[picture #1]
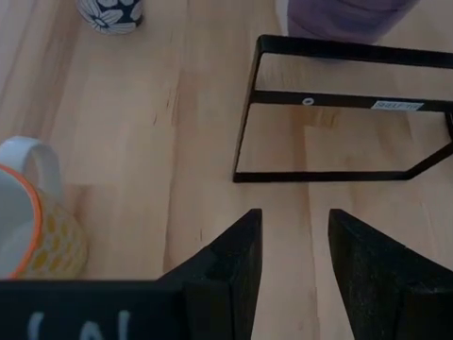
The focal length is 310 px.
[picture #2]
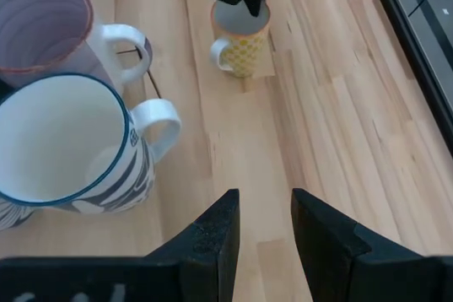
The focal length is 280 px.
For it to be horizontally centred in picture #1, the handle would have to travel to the right.
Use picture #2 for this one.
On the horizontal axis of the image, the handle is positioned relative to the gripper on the left.
